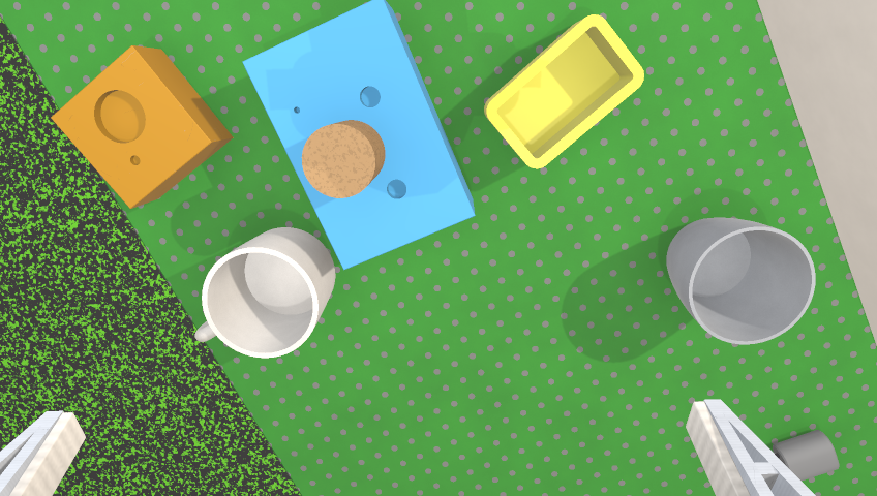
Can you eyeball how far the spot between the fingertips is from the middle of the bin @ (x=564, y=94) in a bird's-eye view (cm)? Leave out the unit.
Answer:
10
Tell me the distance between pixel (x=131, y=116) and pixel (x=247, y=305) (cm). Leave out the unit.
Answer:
16
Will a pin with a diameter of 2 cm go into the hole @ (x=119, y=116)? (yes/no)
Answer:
Yes
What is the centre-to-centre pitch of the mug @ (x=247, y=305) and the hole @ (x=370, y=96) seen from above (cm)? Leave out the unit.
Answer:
16
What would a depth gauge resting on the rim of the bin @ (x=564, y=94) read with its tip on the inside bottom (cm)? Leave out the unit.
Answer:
4
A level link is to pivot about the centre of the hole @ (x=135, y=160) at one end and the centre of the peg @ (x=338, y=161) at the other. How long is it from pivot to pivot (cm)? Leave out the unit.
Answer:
16
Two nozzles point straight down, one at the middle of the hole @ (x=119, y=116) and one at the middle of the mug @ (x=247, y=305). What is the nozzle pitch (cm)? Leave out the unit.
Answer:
16
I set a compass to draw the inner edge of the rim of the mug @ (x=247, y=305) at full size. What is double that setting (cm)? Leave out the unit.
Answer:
7
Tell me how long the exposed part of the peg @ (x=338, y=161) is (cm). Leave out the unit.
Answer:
5
